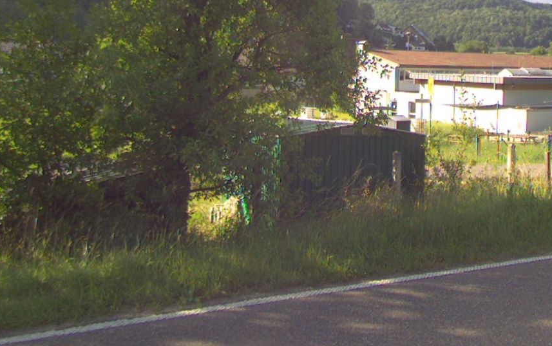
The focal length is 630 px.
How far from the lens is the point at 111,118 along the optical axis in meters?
5.98

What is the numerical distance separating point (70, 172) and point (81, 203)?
2.65ft

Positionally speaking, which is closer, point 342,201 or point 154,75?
point 154,75

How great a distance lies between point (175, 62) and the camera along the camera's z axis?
6536mm

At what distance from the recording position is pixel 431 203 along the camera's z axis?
6.97 meters

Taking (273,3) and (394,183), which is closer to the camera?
(273,3)

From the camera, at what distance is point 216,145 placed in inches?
244

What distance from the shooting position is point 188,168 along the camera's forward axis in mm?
5917

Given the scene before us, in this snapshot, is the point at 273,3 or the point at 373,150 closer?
the point at 273,3

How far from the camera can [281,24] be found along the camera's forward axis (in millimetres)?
7629

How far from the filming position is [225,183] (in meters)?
7.74

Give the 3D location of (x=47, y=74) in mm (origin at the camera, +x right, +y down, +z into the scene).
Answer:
(-2382, -1004, 6785)

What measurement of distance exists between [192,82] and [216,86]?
1.23 m

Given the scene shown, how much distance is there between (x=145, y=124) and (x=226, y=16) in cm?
150

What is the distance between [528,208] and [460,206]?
2.92 feet

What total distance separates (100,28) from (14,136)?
4.92 ft

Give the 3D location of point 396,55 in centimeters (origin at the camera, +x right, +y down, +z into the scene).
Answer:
(1427, -1325, 7328)

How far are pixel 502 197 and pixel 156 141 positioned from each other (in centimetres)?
394

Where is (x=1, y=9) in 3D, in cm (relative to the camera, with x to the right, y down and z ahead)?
(-272, -158, 641)

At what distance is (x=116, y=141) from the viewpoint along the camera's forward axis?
780cm

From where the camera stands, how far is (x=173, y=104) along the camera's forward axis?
663 cm

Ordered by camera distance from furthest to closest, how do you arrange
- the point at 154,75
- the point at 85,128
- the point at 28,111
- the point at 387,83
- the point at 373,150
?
the point at 387,83 → the point at 373,150 → the point at 85,128 → the point at 28,111 → the point at 154,75

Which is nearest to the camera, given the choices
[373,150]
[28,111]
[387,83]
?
[28,111]
